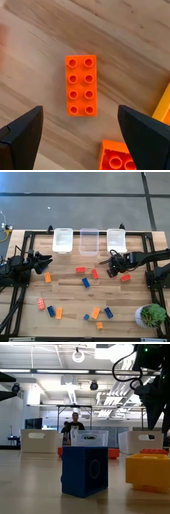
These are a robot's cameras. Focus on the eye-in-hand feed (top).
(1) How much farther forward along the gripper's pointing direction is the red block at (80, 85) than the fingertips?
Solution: ~5.2 centimeters
